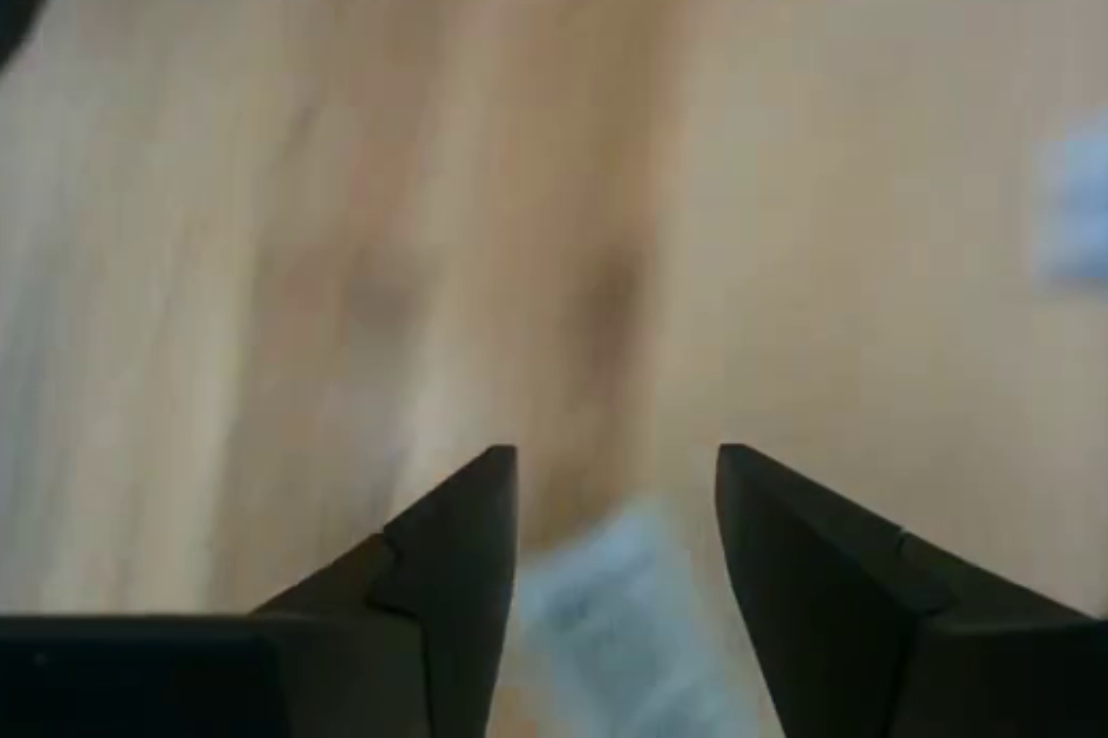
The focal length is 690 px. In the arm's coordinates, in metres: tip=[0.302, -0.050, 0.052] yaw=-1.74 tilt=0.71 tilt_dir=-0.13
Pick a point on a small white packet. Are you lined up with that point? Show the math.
Small white packet: pixel (612, 628)
Going straight down, the gripper lands at: (617, 504)
Error right in the image: about -0.002 m
Error up in the image: about -0.023 m
Image right, in the arm's axes = (cos(yaw), sin(yaw)) = (cos(-1.74), sin(-1.74)) = (-0.168, -0.986)
Image up, in the arm's axes = (-sin(yaw), cos(yaw)) = (0.986, -0.168)
Move = error right * image right + error up * image up = -0.002 * (-0.168, -0.986) + (-0.023) * (0.986, -0.168) = (-0.022, 0.006) m
New position = tip + move = (0.302, -0.050) + (-0.022, 0.006) = (0.280, -0.044) m
Distance to move = sqrt((-0.022)^2 + 0.006^2) = 0.023 m
Lined up (within 0.02 m)? 0.023 >= 0.02, so no
